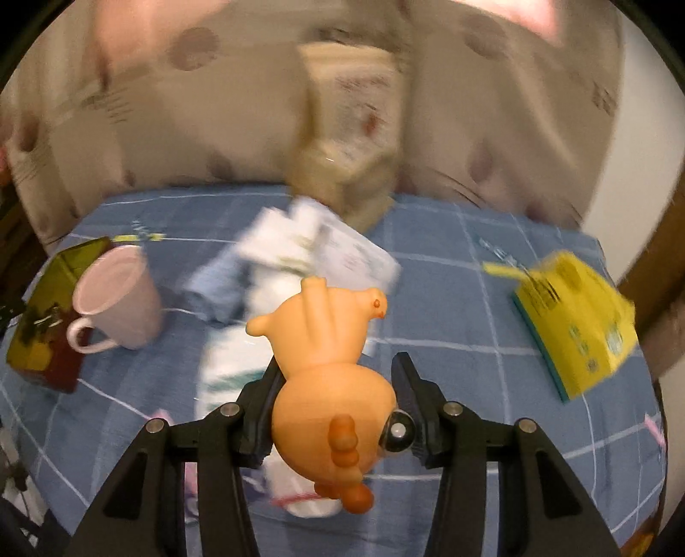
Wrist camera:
Query: whats closer to the camera the surface at x=193, y=305 or the surface at x=234, y=487
Result: the surface at x=234, y=487
Query: whats closer to the camera the surface at x=269, y=325 or the surface at x=244, y=157
Result: the surface at x=269, y=325
Query: More than 44 centimeters between the camera and the surface at x=346, y=258?
Result: nope
Query: In this picture, how far from the camera is the surface at x=496, y=354?
Result: 23.3 centimeters
Query: What distance is the surface at x=201, y=329 from the camera at?
Result: 24.2 centimeters
